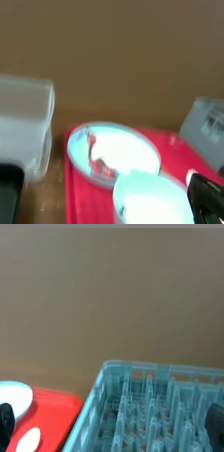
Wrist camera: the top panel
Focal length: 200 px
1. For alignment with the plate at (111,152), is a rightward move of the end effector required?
Yes.
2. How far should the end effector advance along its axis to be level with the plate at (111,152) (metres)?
About 0.273m.
